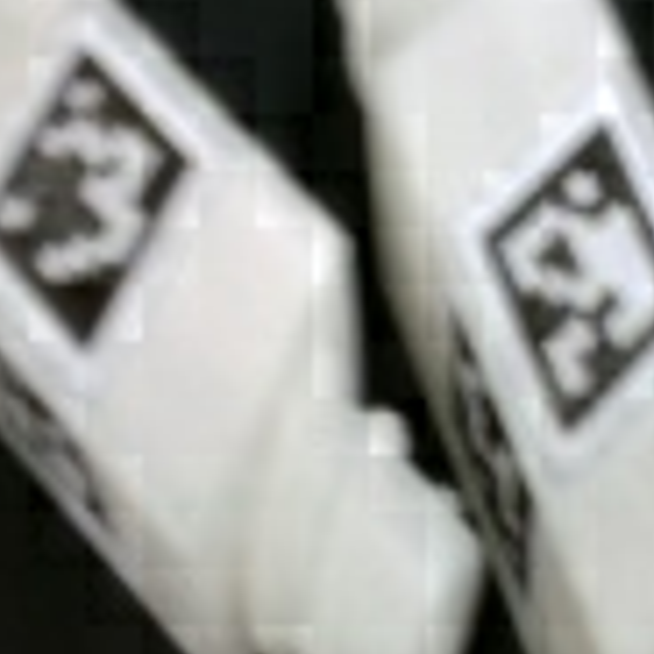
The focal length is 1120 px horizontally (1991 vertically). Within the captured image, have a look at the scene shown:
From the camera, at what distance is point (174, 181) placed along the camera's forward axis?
152mm

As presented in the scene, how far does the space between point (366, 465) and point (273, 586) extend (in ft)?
0.05

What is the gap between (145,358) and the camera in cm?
14.4

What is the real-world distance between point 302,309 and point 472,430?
2.6cm

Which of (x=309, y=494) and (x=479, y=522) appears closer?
(x=309, y=494)

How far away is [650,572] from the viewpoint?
0.417 ft

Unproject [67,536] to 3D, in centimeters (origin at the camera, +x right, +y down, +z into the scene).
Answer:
(-3.7, 1.7, 17.1)

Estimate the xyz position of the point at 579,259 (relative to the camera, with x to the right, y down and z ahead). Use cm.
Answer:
(3.2, -0.5, 14.1)

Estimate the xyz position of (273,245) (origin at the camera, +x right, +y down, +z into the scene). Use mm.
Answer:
(-7, -6, 146)

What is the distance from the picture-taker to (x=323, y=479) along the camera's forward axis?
14.2 cm

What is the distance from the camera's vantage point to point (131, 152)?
15.4 centimetres

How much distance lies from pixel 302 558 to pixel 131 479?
2.1cm

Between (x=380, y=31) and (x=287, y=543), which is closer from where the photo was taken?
(x=287, y=543)

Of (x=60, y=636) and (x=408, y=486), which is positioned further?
(x=60, y=636)

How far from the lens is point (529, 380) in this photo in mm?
137

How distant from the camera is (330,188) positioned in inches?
7.24

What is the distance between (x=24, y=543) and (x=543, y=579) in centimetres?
7.8

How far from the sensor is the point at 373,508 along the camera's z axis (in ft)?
0.46

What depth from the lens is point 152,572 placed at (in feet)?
0.49

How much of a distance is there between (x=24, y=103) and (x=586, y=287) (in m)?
0.08
